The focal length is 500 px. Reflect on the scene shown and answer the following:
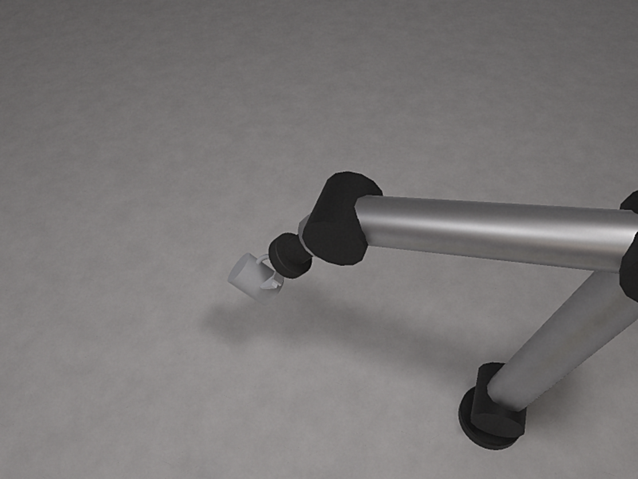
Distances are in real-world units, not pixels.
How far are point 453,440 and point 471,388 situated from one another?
0.12 meters

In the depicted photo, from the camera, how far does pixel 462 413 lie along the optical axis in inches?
41.34

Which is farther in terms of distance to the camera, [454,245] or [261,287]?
[261,287]

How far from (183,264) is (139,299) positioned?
0.488 feet

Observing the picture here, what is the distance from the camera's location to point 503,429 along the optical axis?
0.96m

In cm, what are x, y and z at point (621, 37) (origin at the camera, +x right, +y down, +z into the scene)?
(121.0, -80.8, 199.0)

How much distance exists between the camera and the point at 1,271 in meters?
1.41

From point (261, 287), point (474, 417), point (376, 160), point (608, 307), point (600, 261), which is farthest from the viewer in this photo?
point (376, 160)

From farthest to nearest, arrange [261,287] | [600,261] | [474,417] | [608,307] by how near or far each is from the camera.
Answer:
[474,417] → [261,287] → [608,307] → [600,261]

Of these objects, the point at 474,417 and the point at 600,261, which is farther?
the point at 474,417

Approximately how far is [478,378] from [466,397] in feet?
0.28

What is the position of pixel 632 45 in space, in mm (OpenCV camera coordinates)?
(1224, -756, 1947)

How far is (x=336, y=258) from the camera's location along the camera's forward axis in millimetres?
769

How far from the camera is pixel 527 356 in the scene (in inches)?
31.97

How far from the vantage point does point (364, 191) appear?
0.75 meters

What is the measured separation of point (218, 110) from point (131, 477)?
1.25 meters

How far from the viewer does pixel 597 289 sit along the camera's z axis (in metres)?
0.64

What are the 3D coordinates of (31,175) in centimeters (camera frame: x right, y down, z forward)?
(-96.0, -21.4, 166.4)

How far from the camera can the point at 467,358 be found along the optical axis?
1.17 m

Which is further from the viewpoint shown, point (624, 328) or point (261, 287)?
point (261, 287)

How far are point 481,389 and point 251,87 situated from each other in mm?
1409

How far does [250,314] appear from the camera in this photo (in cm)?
127.5

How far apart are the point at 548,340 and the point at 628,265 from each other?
0.24 metres
